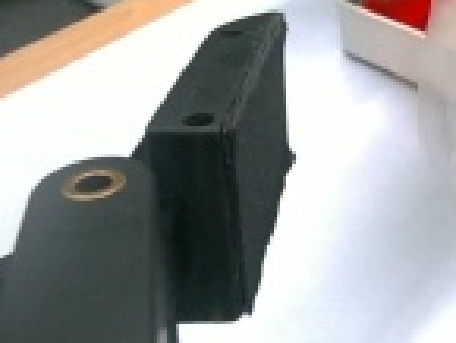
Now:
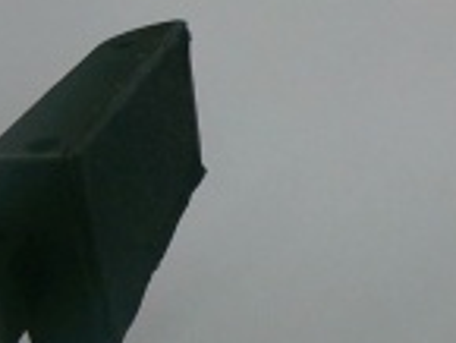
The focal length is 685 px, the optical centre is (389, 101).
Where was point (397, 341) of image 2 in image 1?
out of view
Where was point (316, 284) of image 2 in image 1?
out of view
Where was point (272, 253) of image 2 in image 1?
out of view
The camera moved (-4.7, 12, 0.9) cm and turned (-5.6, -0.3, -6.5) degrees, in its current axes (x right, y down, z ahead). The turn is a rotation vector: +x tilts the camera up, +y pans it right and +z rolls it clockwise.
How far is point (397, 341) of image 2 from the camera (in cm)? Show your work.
Match in image 1: out of view, so can't triangulate
Depth by eye ≈ 19.9 cm
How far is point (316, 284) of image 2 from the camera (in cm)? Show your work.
Match in image 1: out of view, so can't triangulate
Depth by eye ≈ 20.9 cm
